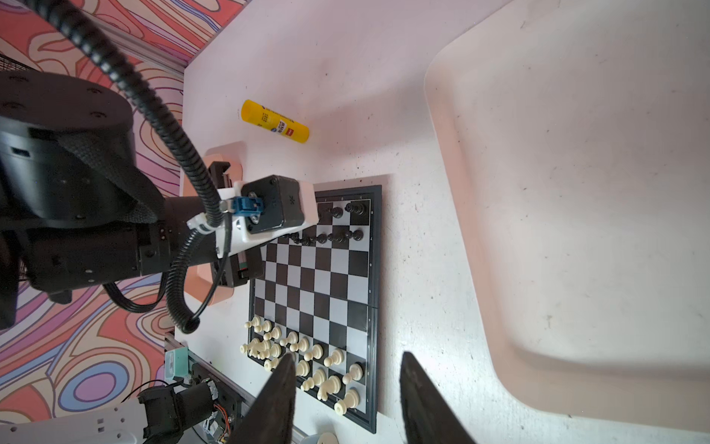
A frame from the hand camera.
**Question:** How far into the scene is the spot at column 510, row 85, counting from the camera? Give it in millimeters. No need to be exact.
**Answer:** about 227 mm

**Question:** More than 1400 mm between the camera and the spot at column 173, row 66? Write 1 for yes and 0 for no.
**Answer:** 0

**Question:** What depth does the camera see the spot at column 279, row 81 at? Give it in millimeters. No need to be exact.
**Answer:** about 432 mm

